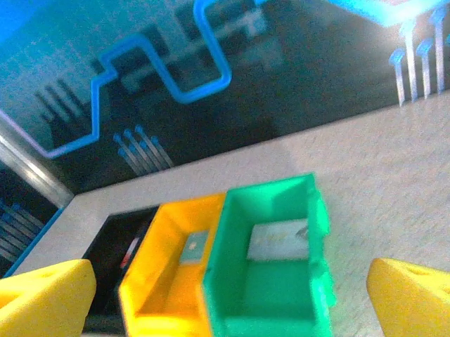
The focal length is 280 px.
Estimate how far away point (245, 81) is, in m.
0.509
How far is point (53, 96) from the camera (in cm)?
62.8
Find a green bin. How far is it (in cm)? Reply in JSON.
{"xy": [277, 298], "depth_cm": 31.7}
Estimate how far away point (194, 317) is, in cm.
29.9
